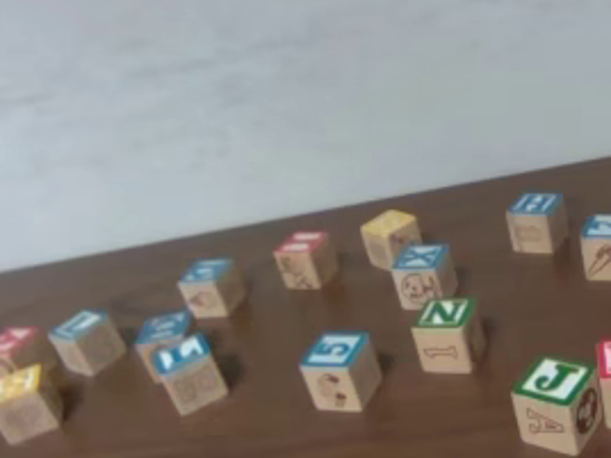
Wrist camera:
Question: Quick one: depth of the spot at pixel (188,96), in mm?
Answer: The depth is 634 millimetres.

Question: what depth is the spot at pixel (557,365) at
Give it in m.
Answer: About 0.322 metres.

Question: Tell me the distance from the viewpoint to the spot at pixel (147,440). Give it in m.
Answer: Looks like 0.431 metres.

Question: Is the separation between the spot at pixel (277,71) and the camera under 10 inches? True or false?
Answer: False

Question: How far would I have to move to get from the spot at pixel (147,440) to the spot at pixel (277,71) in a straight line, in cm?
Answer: The distance is about 30.6 centimetres.

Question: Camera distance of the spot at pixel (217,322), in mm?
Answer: The depth is 529 millimetres.

